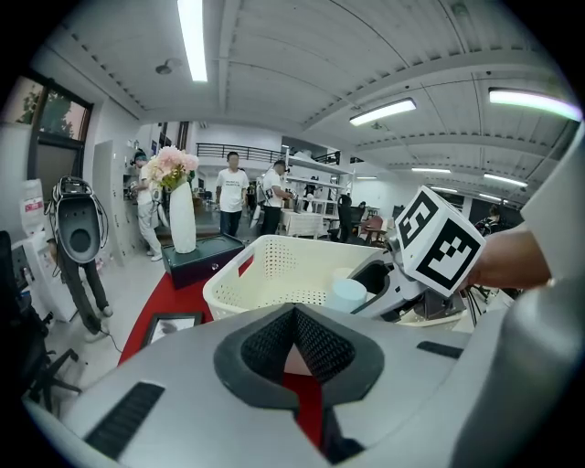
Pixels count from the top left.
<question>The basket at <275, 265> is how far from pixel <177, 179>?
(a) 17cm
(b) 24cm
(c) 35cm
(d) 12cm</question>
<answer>(c)</answer>
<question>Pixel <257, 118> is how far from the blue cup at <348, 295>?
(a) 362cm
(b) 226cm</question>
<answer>(a)</answer>
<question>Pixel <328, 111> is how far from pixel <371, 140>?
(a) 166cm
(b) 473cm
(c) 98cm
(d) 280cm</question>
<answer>(a)</answer>
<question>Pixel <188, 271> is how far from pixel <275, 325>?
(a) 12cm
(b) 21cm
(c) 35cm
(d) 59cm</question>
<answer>(c)</answer>
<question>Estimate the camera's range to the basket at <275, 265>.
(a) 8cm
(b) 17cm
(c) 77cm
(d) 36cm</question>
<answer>(d)</answer>
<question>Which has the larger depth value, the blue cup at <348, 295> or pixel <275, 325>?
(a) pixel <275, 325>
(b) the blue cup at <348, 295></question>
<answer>(b)</answer>
